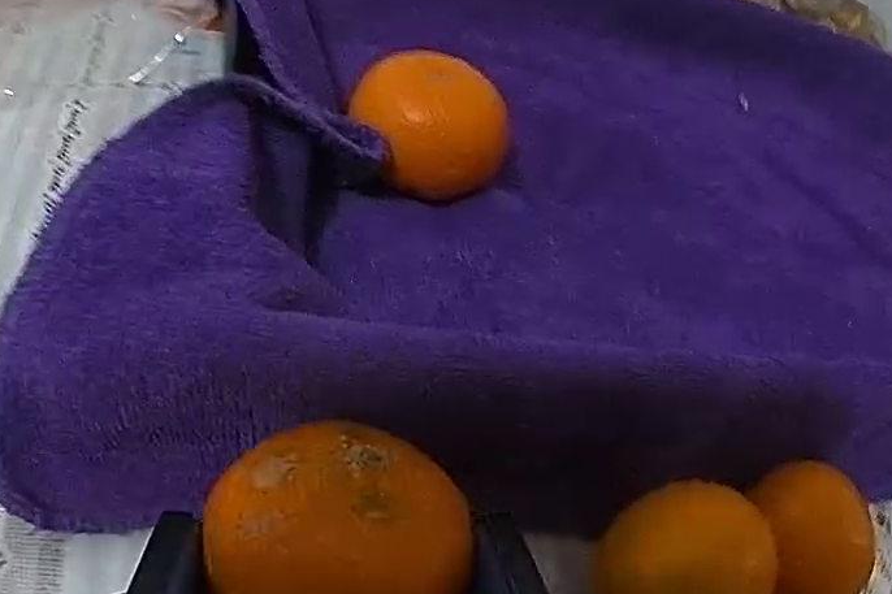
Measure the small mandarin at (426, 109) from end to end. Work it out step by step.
Real size ~ 4.0 cm
Endpoints: (393, 54), (476, 191)
Size in pixels = sqrt((476 - 393)**2 + (191 - 54)**2) = 160 px
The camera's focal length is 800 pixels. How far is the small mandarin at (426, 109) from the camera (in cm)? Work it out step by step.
Depth = focal length * real size / size in pixels = 800 * 4.0 / 160 = 20.0 cm
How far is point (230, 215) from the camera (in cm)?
13.1
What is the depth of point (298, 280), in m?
0.131
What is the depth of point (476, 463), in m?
0.134
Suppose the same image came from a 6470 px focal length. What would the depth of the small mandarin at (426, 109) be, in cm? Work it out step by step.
Depth = focal length * real size / size in pixels = 6470 * 4.0 / 160 = 161.8 cm
